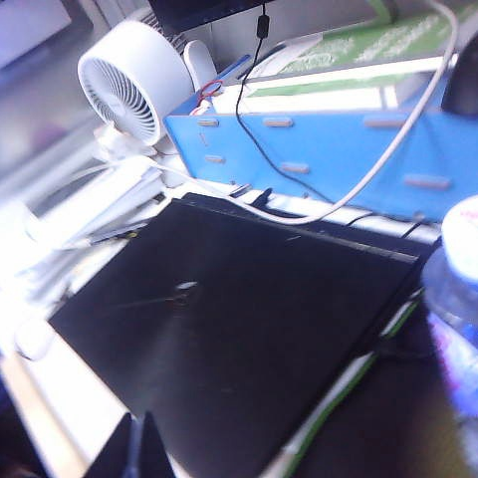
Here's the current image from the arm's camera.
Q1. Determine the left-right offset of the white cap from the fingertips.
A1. Close to 11.1 cm right.

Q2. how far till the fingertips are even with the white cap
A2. Roughly 8.1 cm ahead of the tips.

